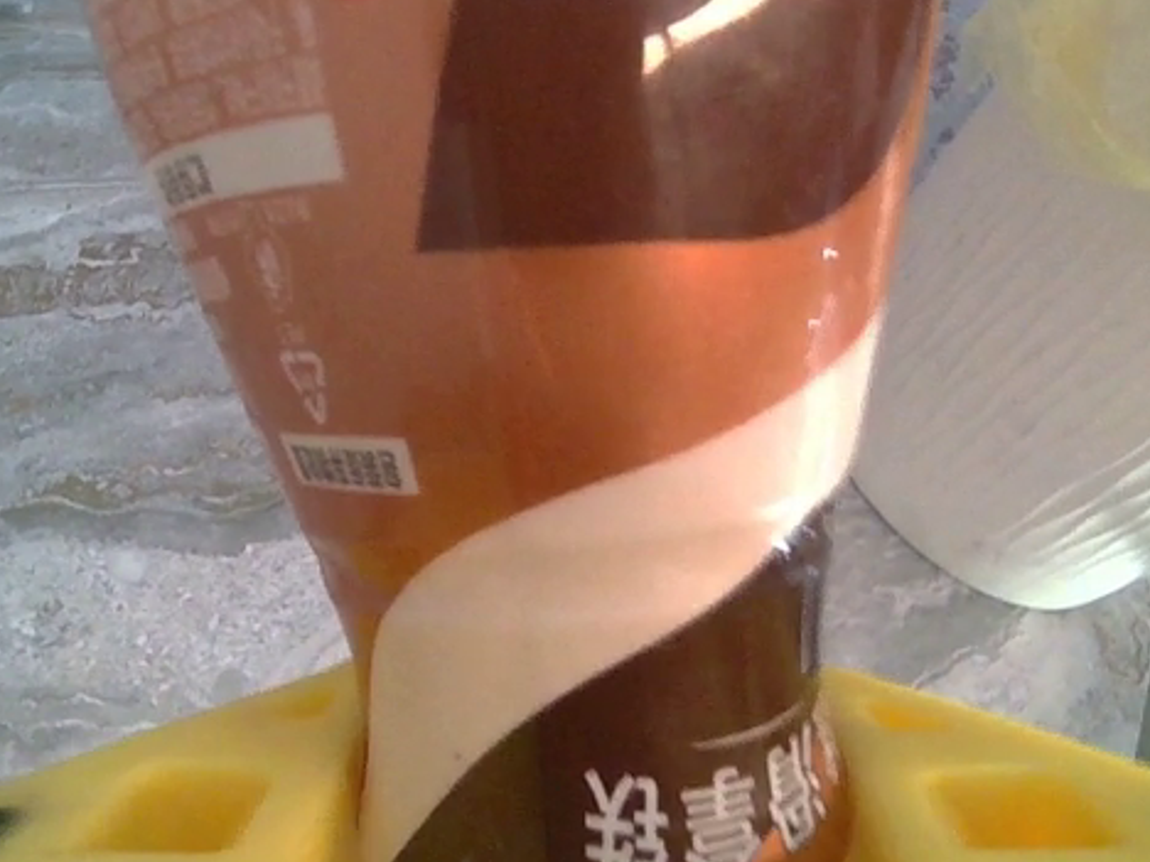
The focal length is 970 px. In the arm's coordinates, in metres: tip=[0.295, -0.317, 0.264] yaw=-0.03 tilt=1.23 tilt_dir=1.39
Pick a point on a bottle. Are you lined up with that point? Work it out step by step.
Bottle: pixel (600, 384)
Spot straight below the gripper: (600, 722)
Offset right in the picture ≈ -0.020 m
Offset up in the picture ≈ -0.002 m
Picture right, in the arm's axes = (cos(yaw), sin(yaw)) = (cos(-0.03), sin(-0.03)) = (1.000, -0.030)
Picture up, in the arm's axes = (-sin(yaw), cos(yaw)) = (0.030, 1.000)
Move = offset right * picture right + offset up * picture up = -0.020 * (1.000, -0.030) + (-0.002) * (0.030, 1.000) = (-0.020, -0.001) m
New position = tip + move = (0.295, -0.317) + (-0.020, -0.001) = (0.275, -0.318) m
Length of the move = sqrt((-0.020)^2 + (-0.001)^2) = 0.02002 m
Lined up (within 0.02 m)? 0.02002 >= 0.02, so no
